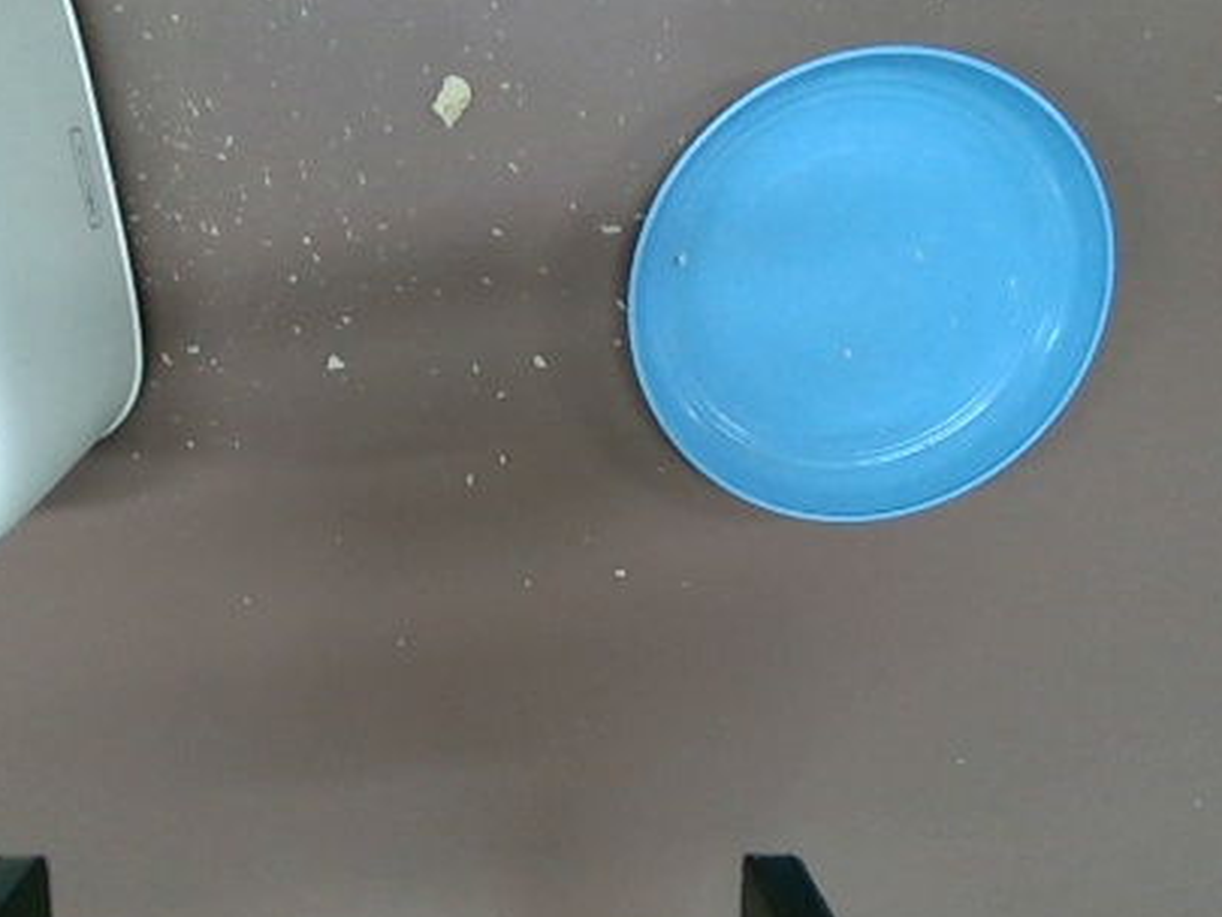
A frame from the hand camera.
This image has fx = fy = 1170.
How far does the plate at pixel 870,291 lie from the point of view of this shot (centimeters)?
49.4 centimeters.
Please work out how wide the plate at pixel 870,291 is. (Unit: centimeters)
19.6 centimeters.
